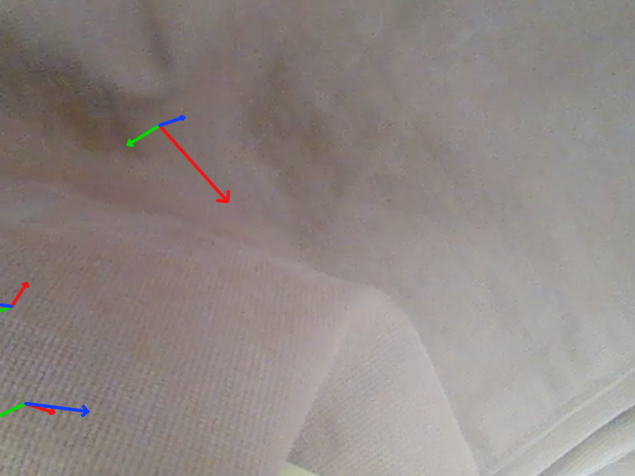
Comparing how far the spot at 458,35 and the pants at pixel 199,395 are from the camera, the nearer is the pants at pixel 199,395.
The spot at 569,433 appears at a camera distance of 16.0 centimetres.
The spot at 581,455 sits 16.6 centimetres from the camera.
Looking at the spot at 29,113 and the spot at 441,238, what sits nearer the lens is the spot at 29,113.
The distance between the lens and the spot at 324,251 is 15.5 centimetres.
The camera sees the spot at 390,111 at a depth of 15.1 centimetres.
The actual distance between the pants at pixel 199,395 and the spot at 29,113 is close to 8.2 centimetres.
